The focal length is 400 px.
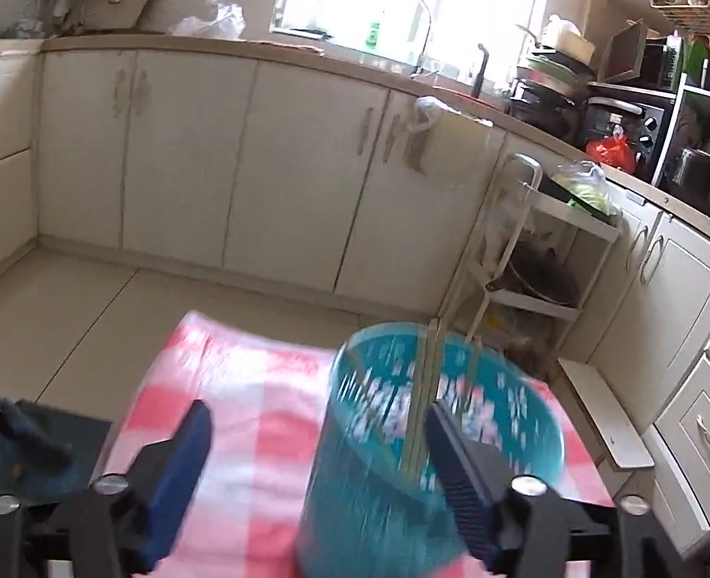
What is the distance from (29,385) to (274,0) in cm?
157.4

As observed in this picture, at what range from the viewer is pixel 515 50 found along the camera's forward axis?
143.5cm

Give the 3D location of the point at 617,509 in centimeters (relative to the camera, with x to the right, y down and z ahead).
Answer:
(6.1, 4.8, 6.4)

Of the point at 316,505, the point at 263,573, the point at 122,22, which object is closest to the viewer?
the point at 316,505

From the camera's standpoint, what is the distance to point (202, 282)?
126.2 centimetres

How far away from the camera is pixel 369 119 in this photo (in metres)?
1.030

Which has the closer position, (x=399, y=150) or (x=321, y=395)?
(x=321, y=395)

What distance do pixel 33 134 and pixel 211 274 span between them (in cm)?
81.8

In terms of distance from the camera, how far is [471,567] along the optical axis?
25.2 cm

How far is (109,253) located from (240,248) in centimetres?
47.7

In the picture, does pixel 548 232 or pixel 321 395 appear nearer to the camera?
pixel 321 395

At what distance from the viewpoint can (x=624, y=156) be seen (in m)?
1.042

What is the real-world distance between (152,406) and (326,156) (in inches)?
36.18

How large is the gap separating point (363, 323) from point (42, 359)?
3.254 feet

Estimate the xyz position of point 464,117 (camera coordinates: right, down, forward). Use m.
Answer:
(0.281, -0.428, 0.905)

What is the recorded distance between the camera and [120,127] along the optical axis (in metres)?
0.966

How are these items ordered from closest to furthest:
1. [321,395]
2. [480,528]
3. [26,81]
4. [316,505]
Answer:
[480,528] → [316,505] → [321,395] → [26,81]

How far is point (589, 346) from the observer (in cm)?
104.7

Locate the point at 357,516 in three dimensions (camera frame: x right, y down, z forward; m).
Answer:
(0.003, 0.101, 0.157)

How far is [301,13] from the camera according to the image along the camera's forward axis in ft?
4.419

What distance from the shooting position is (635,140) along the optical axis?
3.571ft

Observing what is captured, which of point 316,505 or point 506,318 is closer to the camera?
point 316,505

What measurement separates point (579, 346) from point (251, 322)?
3.361 ft
